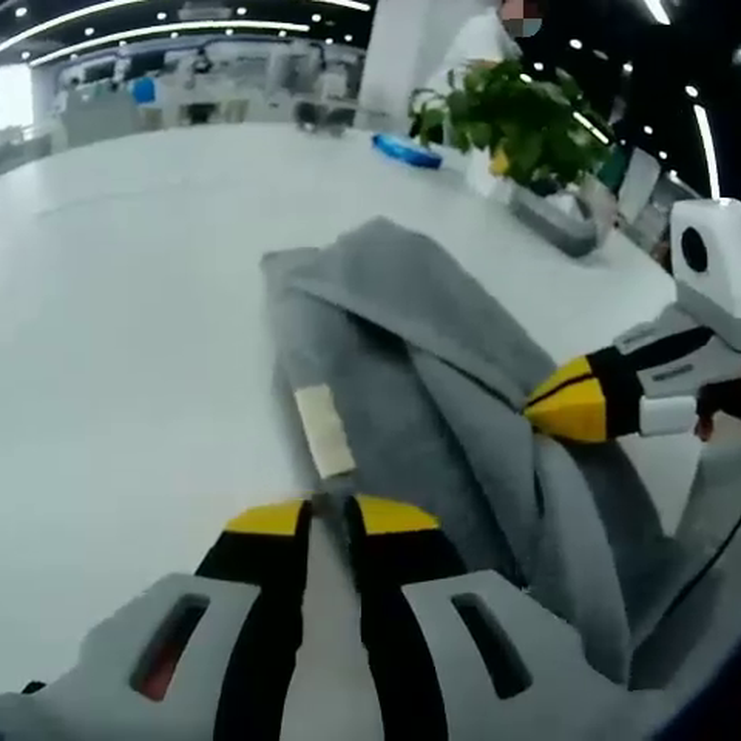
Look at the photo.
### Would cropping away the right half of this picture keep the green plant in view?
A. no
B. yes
A. no

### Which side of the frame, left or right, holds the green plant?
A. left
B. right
B. right

